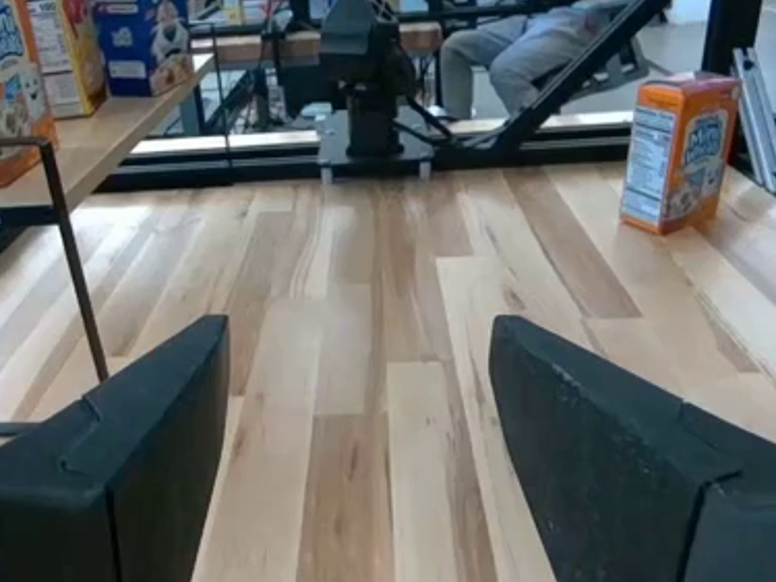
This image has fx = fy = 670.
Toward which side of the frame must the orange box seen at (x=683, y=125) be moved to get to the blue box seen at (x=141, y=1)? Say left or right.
left
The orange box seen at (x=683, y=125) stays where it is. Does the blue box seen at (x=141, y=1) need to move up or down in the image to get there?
down
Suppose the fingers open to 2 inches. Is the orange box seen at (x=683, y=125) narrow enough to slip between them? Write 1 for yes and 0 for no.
0
